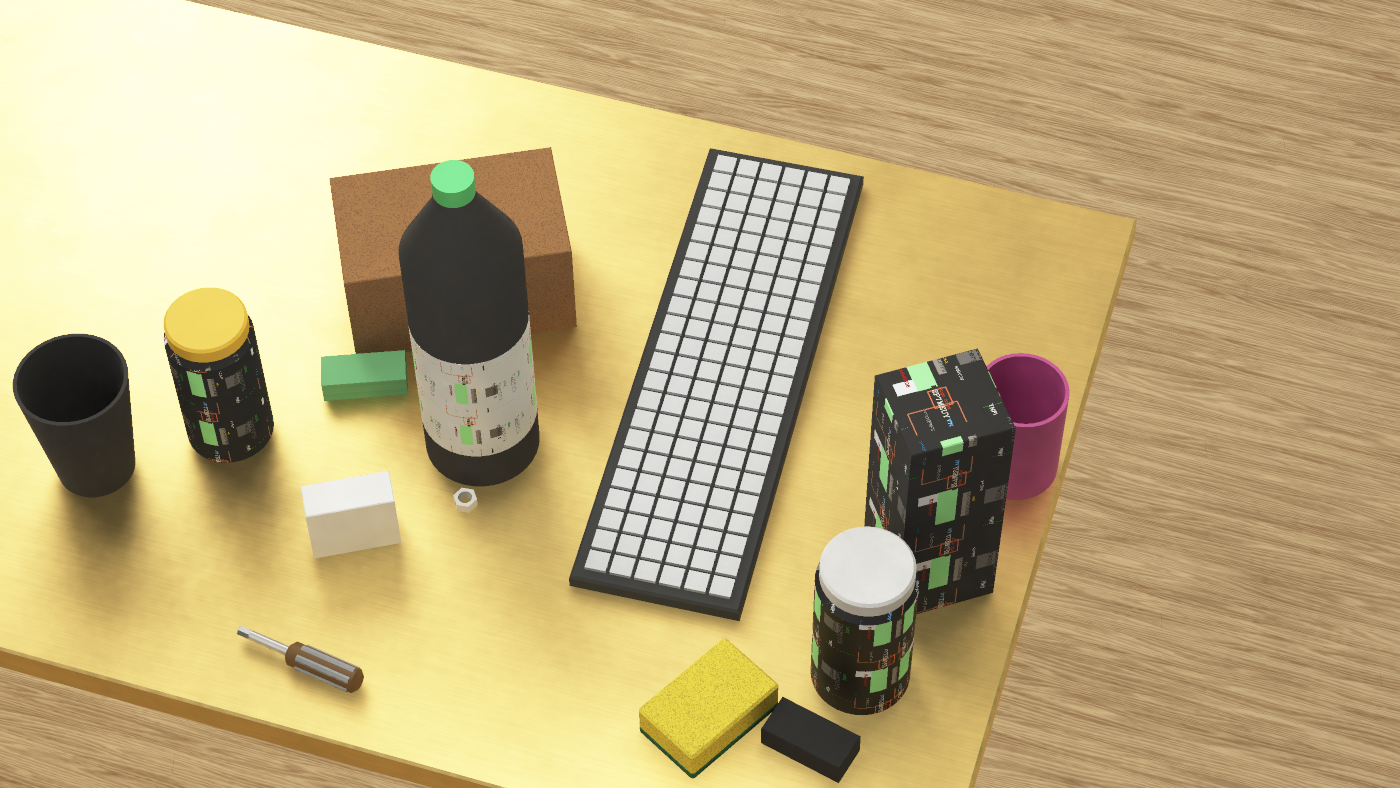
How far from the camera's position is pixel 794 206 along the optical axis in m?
2.360

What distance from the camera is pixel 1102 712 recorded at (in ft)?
9.798

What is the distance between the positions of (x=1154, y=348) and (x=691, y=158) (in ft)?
3.312

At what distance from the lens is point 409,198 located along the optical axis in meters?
2.260

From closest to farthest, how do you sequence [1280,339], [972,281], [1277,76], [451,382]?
1. [451,382]
2. [972,281]
3. [1280,339]
4. [1277,76]

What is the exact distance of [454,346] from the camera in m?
2.074

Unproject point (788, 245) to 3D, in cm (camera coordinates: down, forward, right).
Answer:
(-11.9, 233.2, 7.1)

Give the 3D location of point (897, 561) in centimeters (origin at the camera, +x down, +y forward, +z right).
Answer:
(11.5, 199.6, 13.6)

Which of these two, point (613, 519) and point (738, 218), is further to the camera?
point (738, 218)

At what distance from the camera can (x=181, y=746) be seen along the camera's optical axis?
2.970m

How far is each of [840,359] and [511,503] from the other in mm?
288

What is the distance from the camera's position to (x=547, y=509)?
220.2 cm

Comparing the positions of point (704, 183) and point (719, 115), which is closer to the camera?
point (704, 183)

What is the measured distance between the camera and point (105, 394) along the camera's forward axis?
2205 mm

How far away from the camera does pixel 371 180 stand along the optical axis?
2.271 metres

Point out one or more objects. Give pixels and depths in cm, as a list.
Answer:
- cup [77,394]: 220.7 cm
- bottle [470,332]: 206.1 cm

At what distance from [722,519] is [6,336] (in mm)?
598

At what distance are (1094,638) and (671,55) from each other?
943mm
